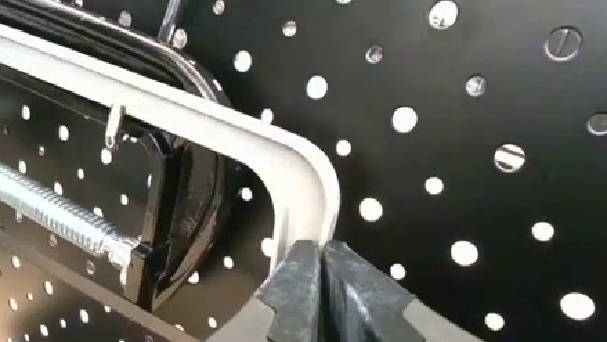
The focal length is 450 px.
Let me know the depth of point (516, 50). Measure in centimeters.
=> Maybe 10.9 cm.
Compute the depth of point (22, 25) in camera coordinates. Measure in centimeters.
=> About 14.6 cm.
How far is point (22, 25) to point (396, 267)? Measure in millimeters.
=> Around 145 mm.
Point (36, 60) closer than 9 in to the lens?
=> Yep.
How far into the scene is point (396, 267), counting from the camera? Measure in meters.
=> I'd estimate 0.128 m.
